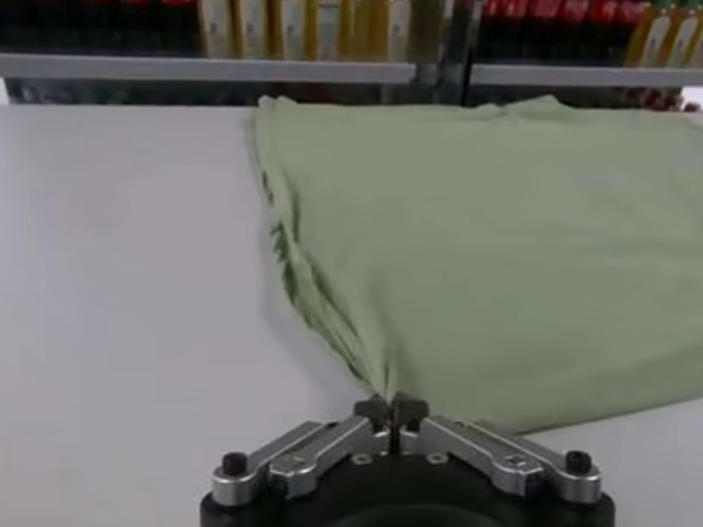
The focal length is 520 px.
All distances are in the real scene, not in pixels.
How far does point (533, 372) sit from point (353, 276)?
11.4 cm

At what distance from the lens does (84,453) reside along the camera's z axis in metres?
0.208

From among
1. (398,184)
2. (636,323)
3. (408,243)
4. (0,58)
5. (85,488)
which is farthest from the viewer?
(0,58)

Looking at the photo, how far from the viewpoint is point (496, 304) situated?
0.955ft

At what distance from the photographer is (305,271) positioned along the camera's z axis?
30.0cm

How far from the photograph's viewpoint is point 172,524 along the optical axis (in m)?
0.186

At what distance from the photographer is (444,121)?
55.7 cm

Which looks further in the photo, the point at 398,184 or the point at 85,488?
the point at 398,184

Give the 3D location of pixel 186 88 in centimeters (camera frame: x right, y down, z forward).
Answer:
(-37.3, -39.3, 118.8)

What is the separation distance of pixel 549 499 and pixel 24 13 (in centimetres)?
112.4

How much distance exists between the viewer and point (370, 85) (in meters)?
1.255

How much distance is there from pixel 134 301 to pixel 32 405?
3.11 inches

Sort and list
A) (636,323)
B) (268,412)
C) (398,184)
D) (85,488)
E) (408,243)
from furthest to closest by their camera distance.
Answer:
1. (398,184)
2. (408,243)
3. (636,323)
4. (268,412)
5. (85,488)

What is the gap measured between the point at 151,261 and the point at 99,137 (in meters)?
0.219

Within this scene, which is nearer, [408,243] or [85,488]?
[85,488]

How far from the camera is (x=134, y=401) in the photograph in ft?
0.760

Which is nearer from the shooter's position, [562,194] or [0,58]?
[562,194]

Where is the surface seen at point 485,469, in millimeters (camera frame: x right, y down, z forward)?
(45, 69, 170)

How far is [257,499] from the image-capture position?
0.513ft

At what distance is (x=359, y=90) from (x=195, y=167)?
907mm

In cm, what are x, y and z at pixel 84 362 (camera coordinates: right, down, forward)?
(-12.9, 4.8, 25.0)

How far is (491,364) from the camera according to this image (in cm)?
25.0

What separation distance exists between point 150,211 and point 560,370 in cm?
29.0
